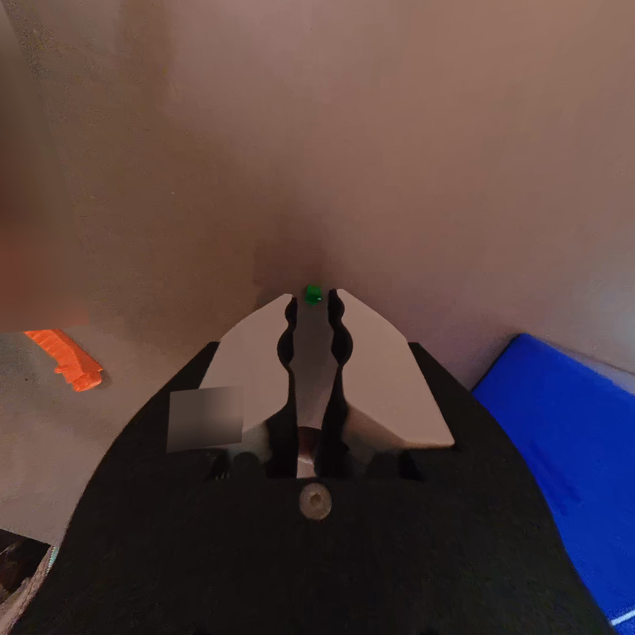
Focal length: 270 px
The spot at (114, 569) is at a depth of 4.1 cm.
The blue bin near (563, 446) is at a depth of 10.6 cm.
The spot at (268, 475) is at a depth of 18.6 cm.
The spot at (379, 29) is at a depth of 10.4 cm.
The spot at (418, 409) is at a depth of 7.1 cm.
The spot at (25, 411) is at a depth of 20.0 cm.
